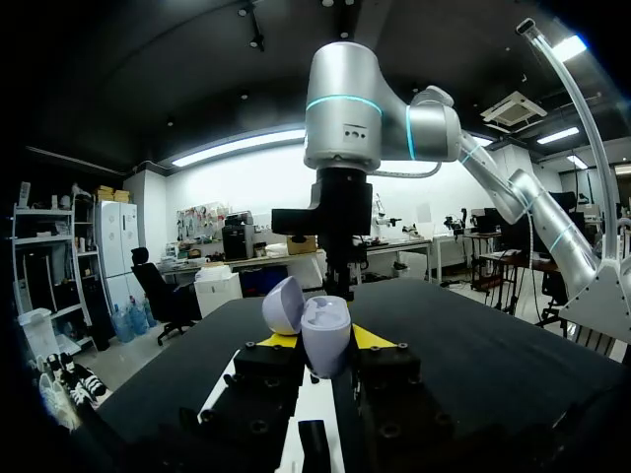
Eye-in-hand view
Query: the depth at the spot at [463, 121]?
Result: 2.633 meters
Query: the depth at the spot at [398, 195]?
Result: 3.101 meters
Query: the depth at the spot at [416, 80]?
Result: 2.248 meters
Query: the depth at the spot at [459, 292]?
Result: 2.434 meters
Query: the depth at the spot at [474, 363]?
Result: 0.199 meters
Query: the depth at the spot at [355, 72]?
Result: 0.180 meters
